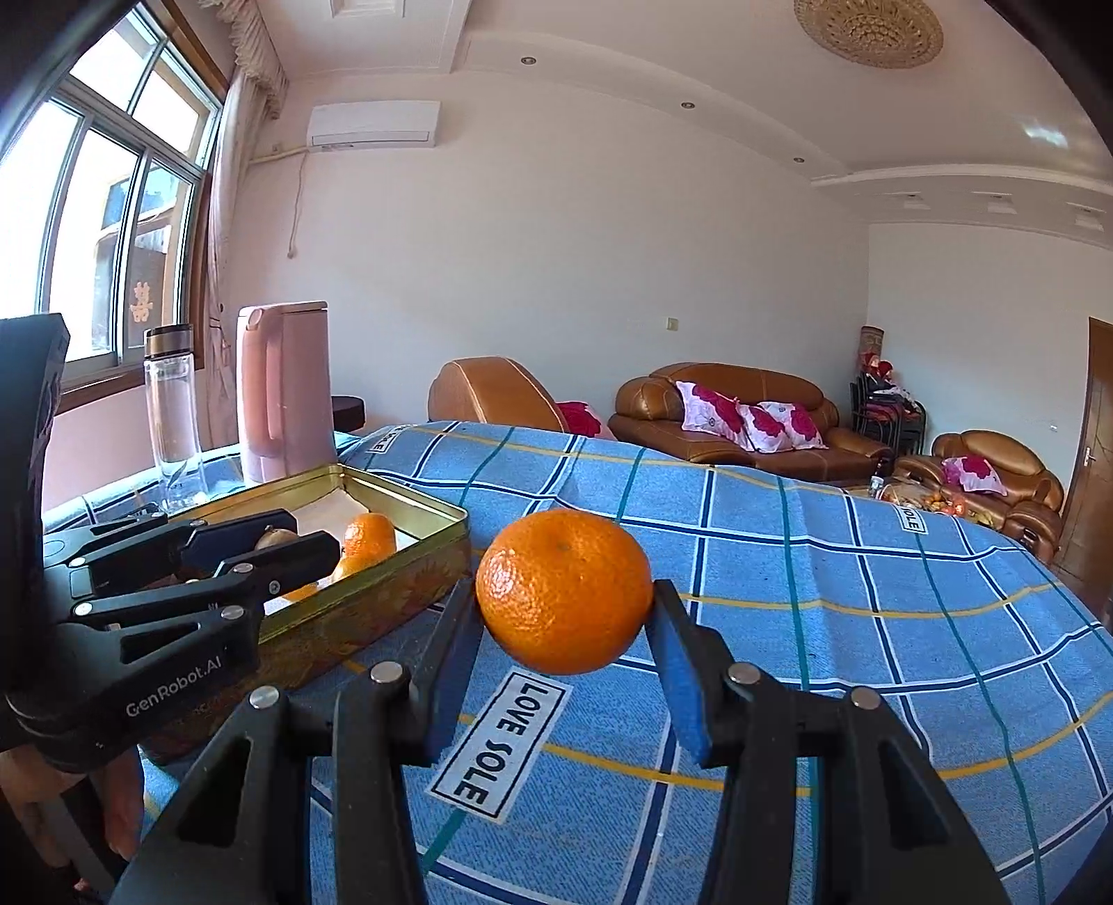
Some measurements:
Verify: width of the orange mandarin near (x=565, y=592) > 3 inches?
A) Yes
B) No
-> B) No
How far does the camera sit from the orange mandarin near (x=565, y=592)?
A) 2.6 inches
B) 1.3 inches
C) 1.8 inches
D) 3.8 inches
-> D) 3.8 inches
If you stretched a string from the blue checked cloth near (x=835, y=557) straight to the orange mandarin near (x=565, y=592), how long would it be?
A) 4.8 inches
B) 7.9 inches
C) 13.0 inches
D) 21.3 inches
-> C) 13.0 inches
